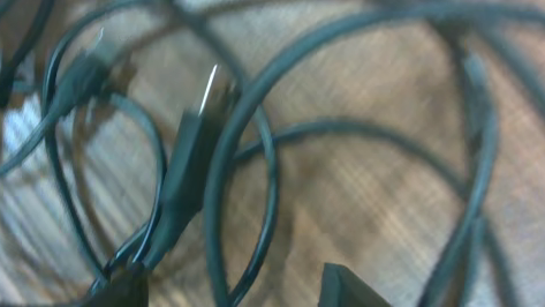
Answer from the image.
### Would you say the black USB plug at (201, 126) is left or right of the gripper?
left

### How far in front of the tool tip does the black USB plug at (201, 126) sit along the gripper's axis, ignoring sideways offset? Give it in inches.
roughly 0.8 inches

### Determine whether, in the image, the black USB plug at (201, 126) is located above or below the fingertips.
above

